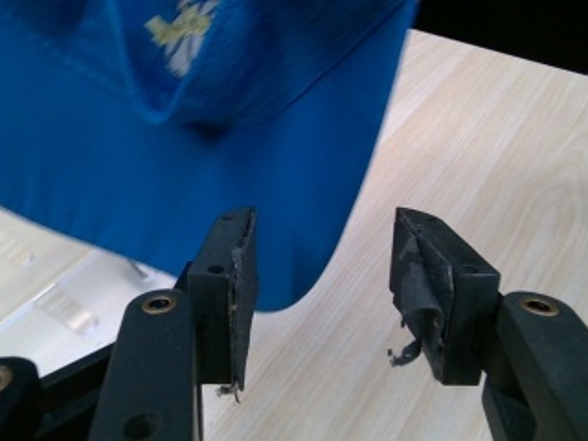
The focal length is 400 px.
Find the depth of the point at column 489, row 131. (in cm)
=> 33.5 centimeters
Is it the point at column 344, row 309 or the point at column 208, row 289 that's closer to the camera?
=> the point at column 208, row 289
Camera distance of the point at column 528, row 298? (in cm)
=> 7.1 centimeters
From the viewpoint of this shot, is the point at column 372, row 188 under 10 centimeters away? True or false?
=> false
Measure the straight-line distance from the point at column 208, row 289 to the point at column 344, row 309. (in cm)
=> 17.0 centimeters
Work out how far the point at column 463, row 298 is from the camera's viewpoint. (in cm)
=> 7.5 centimeters
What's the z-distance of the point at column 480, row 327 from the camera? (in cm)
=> 7.6 centimeters
